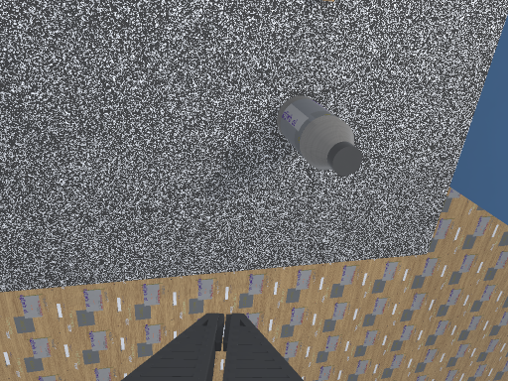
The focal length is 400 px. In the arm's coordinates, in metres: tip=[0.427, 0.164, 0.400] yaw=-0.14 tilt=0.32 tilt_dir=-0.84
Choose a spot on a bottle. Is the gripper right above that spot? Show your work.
Bottle: at (318, 136)
Spot straight below the gripper: (170, 93)
Gap right in the image: about 0.134 m
Gap up in the image: about -0.022 m
Image right, in the arm's axes = (cos(yaw), sin(yaw)) = (cos(-0.14), sin(-0.14)) = (0.990, -0.140)
Image up, in the arm's axes = (-sin(yaw), cos(yaw)) = (0.140, 0.990)
Move = gap right * image right + gap up * image up = 0.134 * (0.990, -0.140) + (-0.022) * (0.140, 0.990) = (0.130, -0.041) m
Goal = tip + move = (0.427, 0.164) + (0.130, -0.041) = (0.557, 0.123) m
Distance to move = sqrt(0.130^2 + (-0.041)^2) = 0.136 m
Lined up (within 0.02 m)? 0.136 >= 0.02, so no
